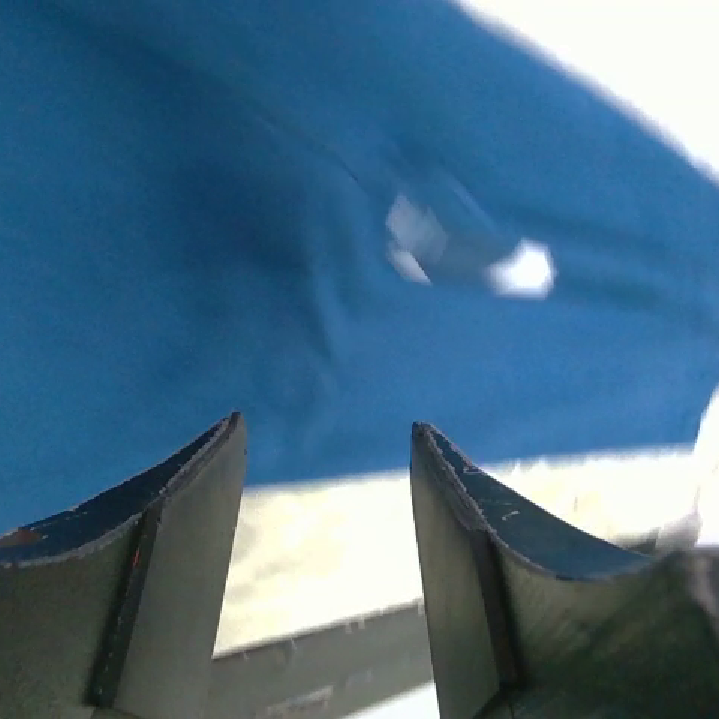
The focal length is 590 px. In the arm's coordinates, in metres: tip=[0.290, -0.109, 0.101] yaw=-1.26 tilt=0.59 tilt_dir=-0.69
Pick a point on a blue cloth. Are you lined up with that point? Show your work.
Blue cloth: pixel (134, 198)
Spot straight below the gripper: (218, 298)
Offset right in the picture ≈ -0.022 m
Offset up in the picture ≈ 0.040 m
Picture right, in the arm's axes = (cos(yaw), sin(yaw)) = (cos(-1.26), sin(-1.26)) = (0.306, -0.952)
Picture up, in the arm's axes = (-sin(yaw), cos(yaw)) = (0.952, 0.306)
Move = offset right × picture right + offset up × picture up = -0.022 × (0.306, -0.952) + 0.040 × (0.952, 0.306) = (0.031, 0.033) m
Target = tip + move = (0.290, -0.109) + (0.031, 0.033) = (0.321, -0.076) m
Distance to move = √(0.031² + 0.033²) = 0.045 m
Lined up (within 0.02 m)? 0.045 ≥ 0.02, so no
